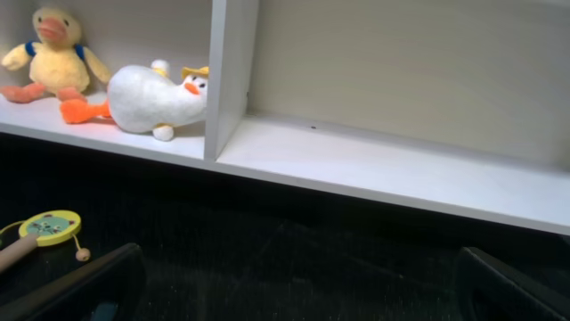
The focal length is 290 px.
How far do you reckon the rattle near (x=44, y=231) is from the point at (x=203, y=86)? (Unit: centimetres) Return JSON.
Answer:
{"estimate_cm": 21.5}
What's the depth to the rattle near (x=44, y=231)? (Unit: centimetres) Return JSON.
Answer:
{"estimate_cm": 28.7}
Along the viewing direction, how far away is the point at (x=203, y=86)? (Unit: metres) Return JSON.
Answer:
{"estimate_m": 0.322}
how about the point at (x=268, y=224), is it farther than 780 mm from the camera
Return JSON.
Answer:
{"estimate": false}
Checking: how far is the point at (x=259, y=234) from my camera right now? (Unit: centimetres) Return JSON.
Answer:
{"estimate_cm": 35.4}
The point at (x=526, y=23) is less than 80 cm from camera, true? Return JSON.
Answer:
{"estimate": true}
